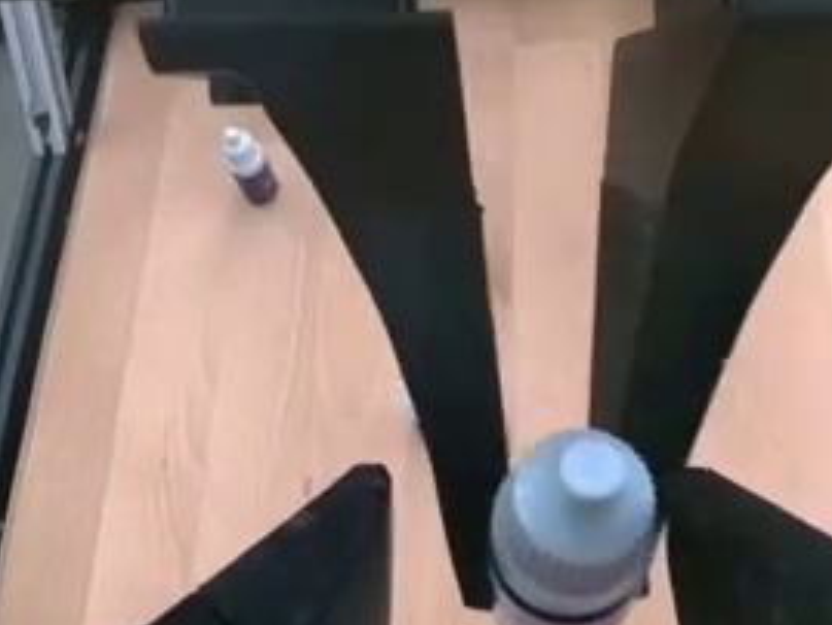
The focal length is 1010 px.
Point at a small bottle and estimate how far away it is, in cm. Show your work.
Position in the image: (576, 496)
Endpoints: (493, 541), (654, 541)
Apparent size = 654 − 493 = 161 px
True size ≈ 1.6 cm
Distance = focal length × true size ÷ apparent size = 1010 × 1.6 ÷ 161 = 10.0 cm
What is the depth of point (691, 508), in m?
0.097
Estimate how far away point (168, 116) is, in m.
0.552
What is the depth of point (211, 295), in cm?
49.7
